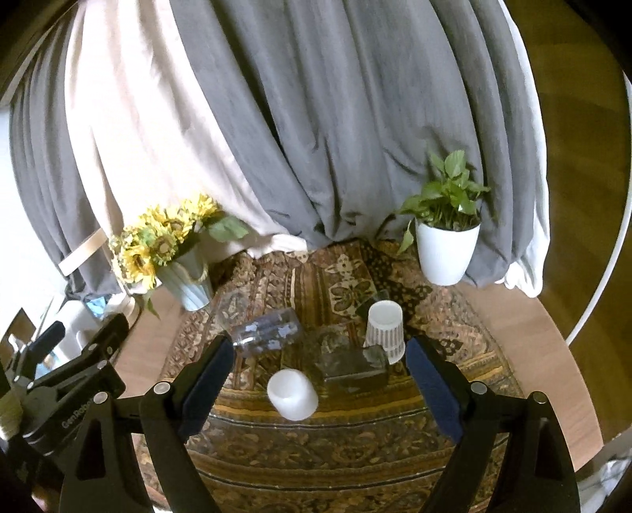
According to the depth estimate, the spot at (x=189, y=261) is 49.2 centimetres from the camera.
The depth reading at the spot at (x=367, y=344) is 37.9 centimetres.
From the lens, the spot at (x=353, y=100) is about 34.9 centimetres away.
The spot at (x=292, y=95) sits 38.0 centimetres from the camera.
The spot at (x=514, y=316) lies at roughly 37.5 centimetres from the camera.
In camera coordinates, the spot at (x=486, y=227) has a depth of 41.2 centimetres.
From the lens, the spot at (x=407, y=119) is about 39.9 centimetres away.
